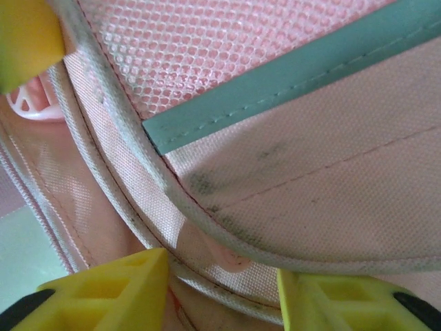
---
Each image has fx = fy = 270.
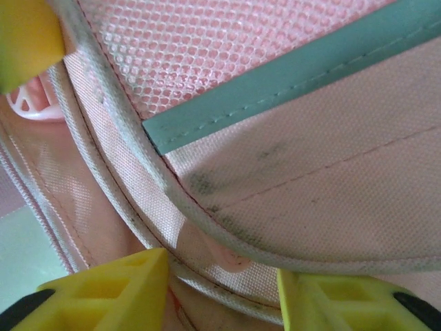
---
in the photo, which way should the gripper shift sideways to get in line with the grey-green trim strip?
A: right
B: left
A
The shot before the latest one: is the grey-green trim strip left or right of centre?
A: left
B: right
B
